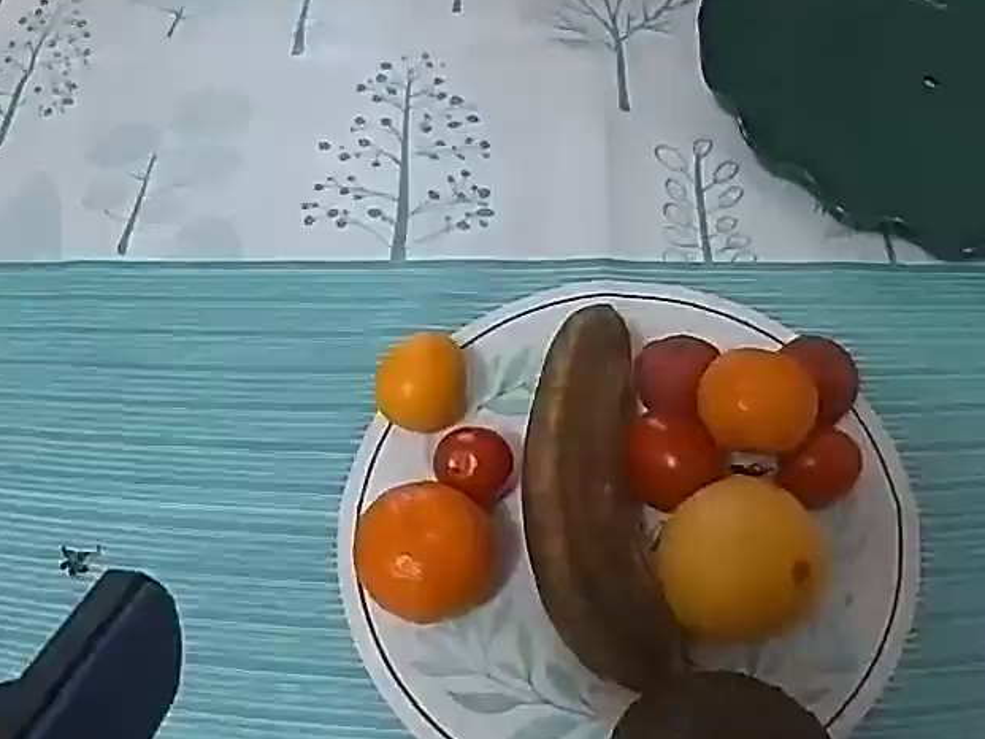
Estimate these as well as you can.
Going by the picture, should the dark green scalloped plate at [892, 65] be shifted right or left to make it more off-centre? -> right
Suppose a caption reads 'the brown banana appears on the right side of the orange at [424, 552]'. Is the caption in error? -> no
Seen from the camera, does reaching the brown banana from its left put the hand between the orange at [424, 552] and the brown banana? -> yes
